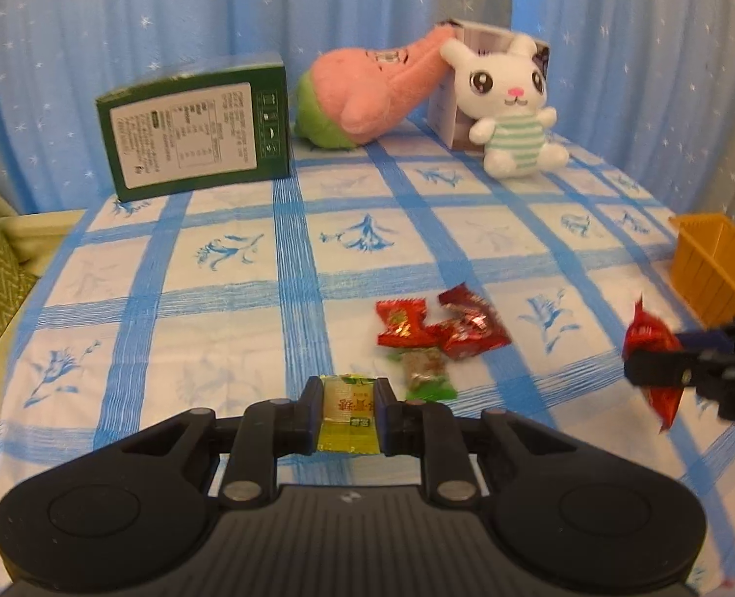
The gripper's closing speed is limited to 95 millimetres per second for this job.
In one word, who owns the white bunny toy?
Unknown

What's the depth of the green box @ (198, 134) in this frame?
324 mm

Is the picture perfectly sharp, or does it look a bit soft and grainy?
A bit soft and grainy

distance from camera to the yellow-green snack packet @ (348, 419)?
130 mm

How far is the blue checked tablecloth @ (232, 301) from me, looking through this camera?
246 mm

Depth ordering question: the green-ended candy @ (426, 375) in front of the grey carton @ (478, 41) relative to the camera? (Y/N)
Y

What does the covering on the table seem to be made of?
It seems to be made of woven or printed fabric.

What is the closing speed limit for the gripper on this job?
The gripper's closing speed limit is 95 millimetres per second.

